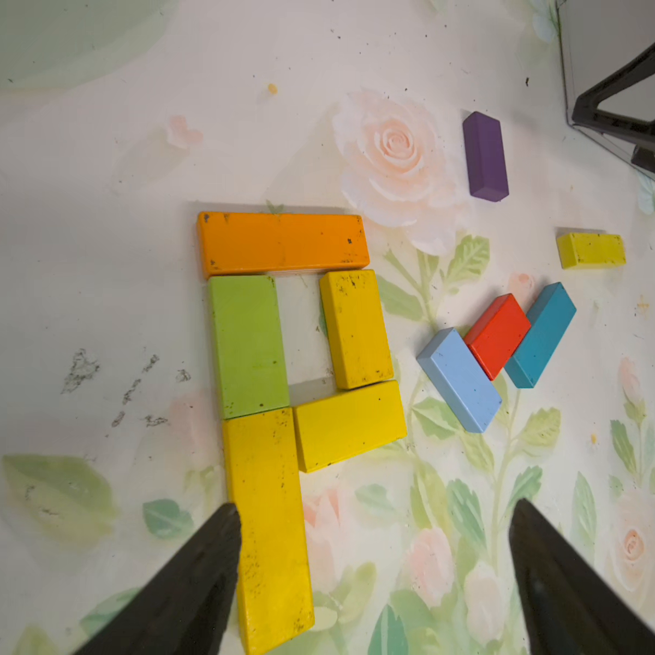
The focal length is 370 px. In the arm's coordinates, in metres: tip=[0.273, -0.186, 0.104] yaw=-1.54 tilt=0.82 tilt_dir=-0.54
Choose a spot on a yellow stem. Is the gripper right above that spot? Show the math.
Yellow stem: at (267, 527)
Where the gripper would land: (287, 469)
Offset right in the image ≈ -0.008 m
Offset up in the image ≈ -0.022 m
Image right, in the arm's axes = (cos(yaw), sin(yaw)) = (cos(-1.54), sin(-1.54)) = (0.031, -1.000)
Image up, in the arm's axes = (-sin(yaw), cos(yaw)) = (1.000, 0.031)
Move = offset right × image right + offset up × image up = -0.008 × (0.031, -1.000) + (-0.022) × (1.000, 0.031) = (-0.022, 0.007) m
Target = tip + move = (0.273, -0.186) + (-0.022, 0.007) = (0.251, -0.179) m
Length of the move = √((-0.022)² + 0.007²) = 0.023 m
Lined up (within 0.02 m)? 0.023 ≥ 0.02, so no
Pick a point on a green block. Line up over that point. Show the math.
Green block: at (247, 345)
Where the gripper would land: (287, 469)
Offset right in the image ≈ -0.020 m
Offset up in the image ≈ 0.053 m
Image right, in the arm's axes = (cos(yaw), sin(yaw)) = (cos(-1.54), sin(-1.54)) = (0.031, -1.000)
Image up, in the arm's axes = (-sin(yaw), cos(yaw)) = (1.000, 0.031)
Move = offset right × image right + offset up × image up = -0.020 × (0.031, -1.000) + 0.053 × (1.000, 0.031) = (0.052, 0.022) m
Target = tip + move = (0.273, -0.186) + (0.052, 0.022) = (0.325, -0.164) m
Length of the move = √(0.052² + 0.022²) = 0.056 m
Lined up already (within 0.02 m)? 0.056 ≥ 0.02, so no
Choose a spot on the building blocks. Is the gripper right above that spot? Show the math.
Building blocks: at (283, 244)
Where the gripper would land: (287, 469)
Offset right in the image ≈ -0.006 m
Offset up in the image ≈ 0.102 m
Image right, in the arm's axes = (cos(yaw), sin(yaw)) = (cos(-1.54), sin(-1.54)) = (0.031, -1.000)
Image up, in the arm's axes = (-sin(yaw), cos(yaw)) = (1.000, 0.031)
Move = offset right × image right + offset up × image up = -0.006 × (0.031, -1.000) + 0.102 × (1.000, 0.031) = (0.102, 0.009) m
Target = tip + move = (0.273, -0.186) + (0.102, 0.009) = (0.375, -0.177) m
Length of the move = √(0.102² + 0.009²) = 0.102 m
Lined up (within 0.02 m)? 0.102 ≥ 0.02, so no
